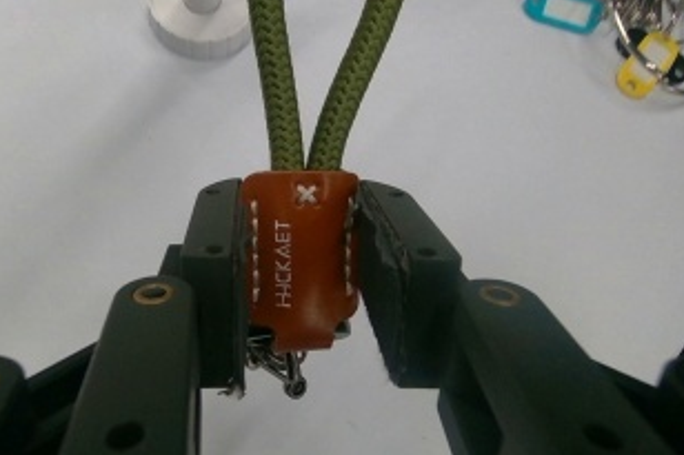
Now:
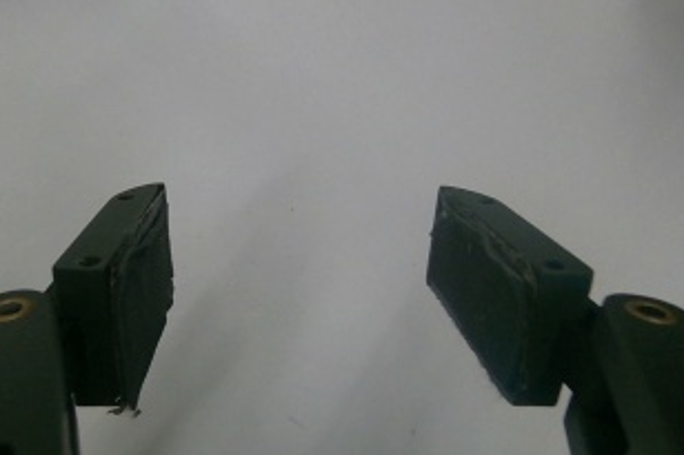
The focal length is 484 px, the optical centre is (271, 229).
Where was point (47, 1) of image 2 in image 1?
[198, 108]
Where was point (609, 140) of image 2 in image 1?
[603, 239]
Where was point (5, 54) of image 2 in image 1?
[171, 152]
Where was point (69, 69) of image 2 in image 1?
[215, 166]
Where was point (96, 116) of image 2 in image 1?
hidden
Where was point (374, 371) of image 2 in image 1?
[407, 398]
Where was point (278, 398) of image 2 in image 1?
[345, 409]
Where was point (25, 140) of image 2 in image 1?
[187, 220]
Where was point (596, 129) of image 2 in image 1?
[594, 229]
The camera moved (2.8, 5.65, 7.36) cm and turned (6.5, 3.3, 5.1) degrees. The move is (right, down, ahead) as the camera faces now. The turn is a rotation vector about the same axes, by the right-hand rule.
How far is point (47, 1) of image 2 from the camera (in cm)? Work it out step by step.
Same point in image 1: (198, 108)
Lens distortion: small
Without the rotation = (198, 108) rotated by (-6.5, -3.3, -5.1) degrees = (163, 172)
Disparity in y = 172 - 1 = 171 px
Pixels from centre = 172 - 229 = -57 px
Depth = (focal length × move down - pixels from centre × move ahead) / disparity = (484 × 5.65 - (-57) × 7.36) / 171 = (2734.6 - (-419.52)) / 171 = 3154.12 / 171 = 18.4 cm
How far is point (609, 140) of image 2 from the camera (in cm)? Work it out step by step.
Same point in image 1: (603, 239)
Lens distortion: small
Without the rotation = (603, 239) rotated by (-6.5, -3.3, -5.1) degrees = (567, 265)
Disparity in y = 265 - 140 = 125 px
Pixels from centre = 265 - 229 = 36 px
Depth = (focal length × move down - pixels from centre × move ahead) / disparity = (484 × 5.65 - 36 × 7.36) / 125 = (2734.6 - 264.96) / 125 = 2469.64 / 125 = 19.8 cm
